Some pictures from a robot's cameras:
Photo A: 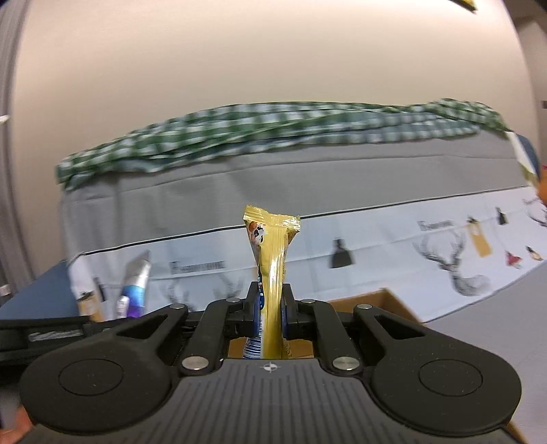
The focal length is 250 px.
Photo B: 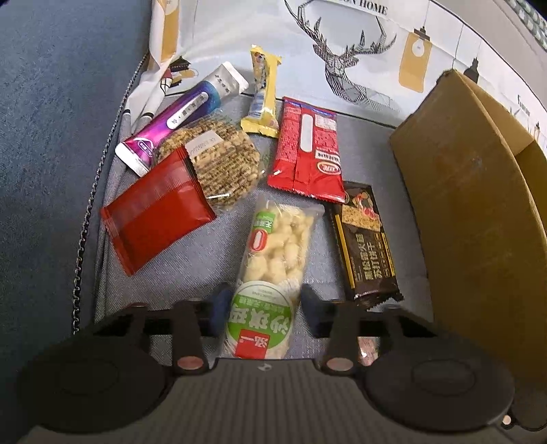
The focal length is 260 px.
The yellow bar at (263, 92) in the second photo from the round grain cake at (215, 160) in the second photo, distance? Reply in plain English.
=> A string stretched from the yellow bar at (263, 92) in the second photo to the round grain cake at (215, 160) in the second photo would measure 96 mm.
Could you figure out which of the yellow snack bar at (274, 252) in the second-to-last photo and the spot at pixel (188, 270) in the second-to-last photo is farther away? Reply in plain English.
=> Between the yellow snack bar at (274, 252) in the second-to-last photo and the spot at pixel (188, 270) in the second-to-last photo, the one lying at greater depth is the spot at pixel (188, 270) in the second-to-last photo.
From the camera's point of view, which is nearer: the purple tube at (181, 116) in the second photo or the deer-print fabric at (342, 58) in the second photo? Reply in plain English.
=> Between the purple tube at (181, 116) in the second photo and the deer-print fabric at (342, 58) in the second photo, the lens is nearest to the purple tube.
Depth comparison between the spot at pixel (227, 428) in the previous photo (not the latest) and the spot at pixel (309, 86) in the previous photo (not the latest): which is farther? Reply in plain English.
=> Of the spot at pixel (227, 428) in the previous photo (not the latest) and the spot at pixel (309, 86) in the previous photo (not the latest), the more distant from the viewpoint is the spot at pixel (309, 86) in the previous photo (not the latest).
